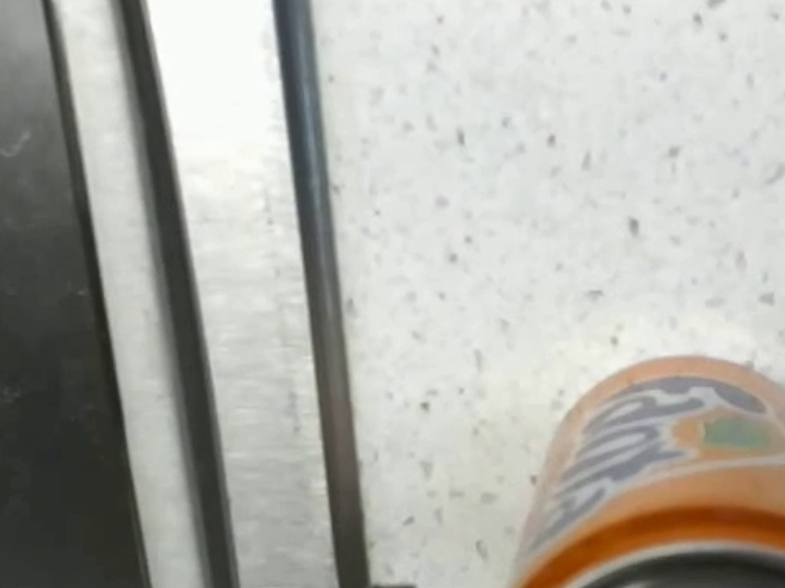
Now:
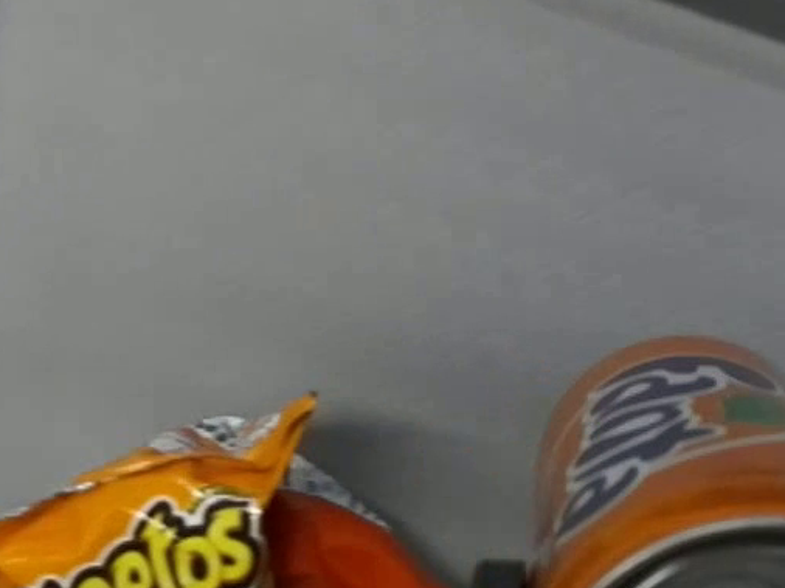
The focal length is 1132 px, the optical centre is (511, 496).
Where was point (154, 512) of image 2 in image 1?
out of view
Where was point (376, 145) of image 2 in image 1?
out of view
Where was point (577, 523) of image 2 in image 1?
moved
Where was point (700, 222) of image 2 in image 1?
out of view
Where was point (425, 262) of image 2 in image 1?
out of view
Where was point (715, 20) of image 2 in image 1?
out of view
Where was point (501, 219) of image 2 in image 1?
out of view
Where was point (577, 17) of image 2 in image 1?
out of view
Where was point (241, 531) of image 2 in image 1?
out of view
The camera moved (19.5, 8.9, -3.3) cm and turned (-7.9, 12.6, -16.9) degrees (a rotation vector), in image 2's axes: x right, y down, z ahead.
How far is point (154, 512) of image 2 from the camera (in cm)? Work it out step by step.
Match in image 1: out of view, so can't triangulate
Depth ≈ 25.1 cm
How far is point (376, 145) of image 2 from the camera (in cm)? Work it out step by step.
Match in image 1: out of view, so can't triangulate
Depth ≈ 27.2 cm
